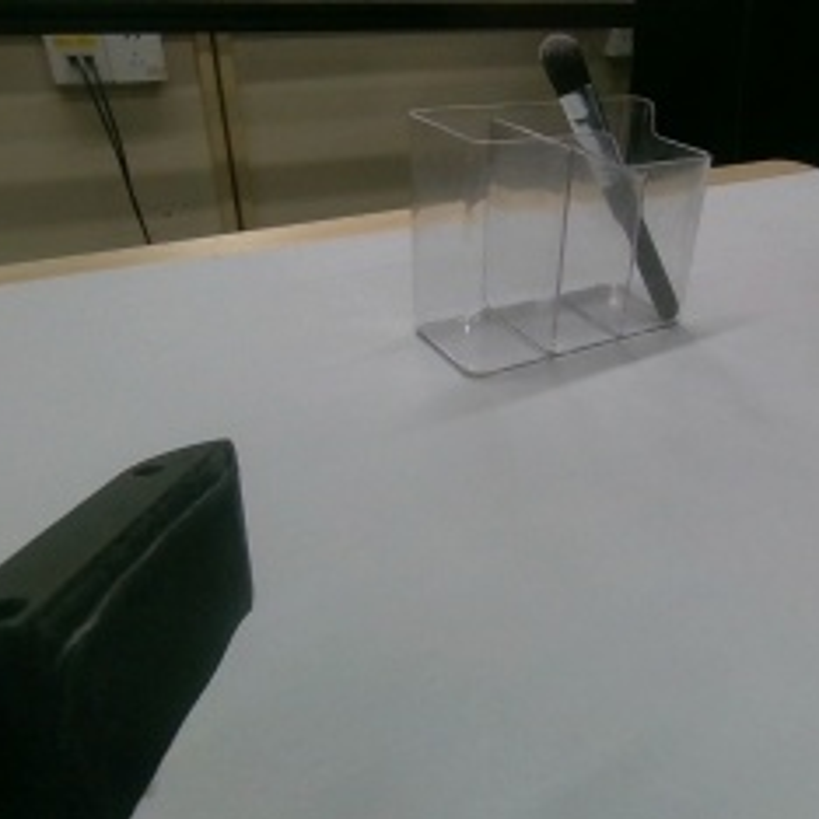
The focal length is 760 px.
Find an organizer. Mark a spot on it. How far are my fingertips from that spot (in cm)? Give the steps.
Where the fingertips would meet: at (584, 470), depth ~ 11.4 cm
Organizer: at (558, 215), depth ~ 31.1 cm
Ahead = object depth - fingertip depth = 31.1 - 11.4 = 19.7 cm
Right of the fingertips ~ 0.6 cm
Down from the fingertips ~ -9.1 cm
Total distance = sqrt(ahead**2 + right**2 + down**2) = sqrt(19.7**2 + 0.6**2 + (-9.1)**2) = 21.7 cm
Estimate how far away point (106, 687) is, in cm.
6.2
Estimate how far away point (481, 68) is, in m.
1.629
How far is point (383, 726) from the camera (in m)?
0.187
